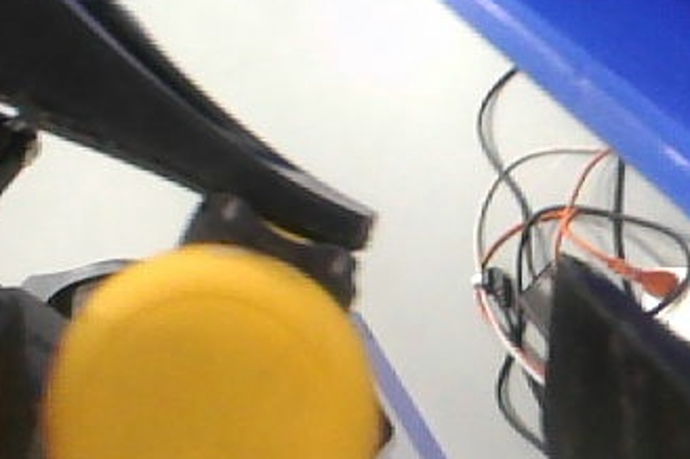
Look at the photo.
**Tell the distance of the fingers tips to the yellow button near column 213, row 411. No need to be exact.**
approximately 1 centimeter

